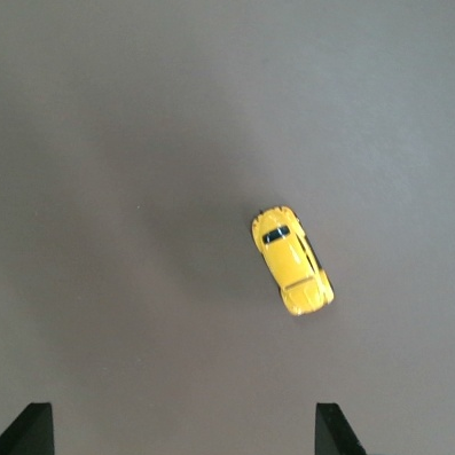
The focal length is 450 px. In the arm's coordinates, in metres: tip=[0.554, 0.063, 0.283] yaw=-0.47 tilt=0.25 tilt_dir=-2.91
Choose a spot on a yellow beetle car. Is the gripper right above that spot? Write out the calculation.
Yellow beetle car: at (280, 237)
Spot straight below the gripper: (255, 239)
Error right in the picture ~ 0.023 m
Error up in the picture ~ 0.004 m
Picture right, in the arm's axes = (cos(yaw), sin(yaw)) = (cos(-0.47), sin(-0.47)) = (0.892, -0.453)
Picture up, in the arm's axes = (-sin(yaw), cos(yaw)) = (0.453, 0.892)
Move = error right * picture right + error up * picture up = 0.023 * (0.892, -0.453) + 0.004 * (0.453, 0.892) = (0.022, -0.007) m
Goal = tip + move = (0.554, 0.063) + (0.022, -0.007) = (0.576, 0.056) m
Length of the move = sqrt(0.022**2 + (-0.007)**2) = 0.023 m
Lined up (within 0.02 m)? 0.023 >= 0.02, so no
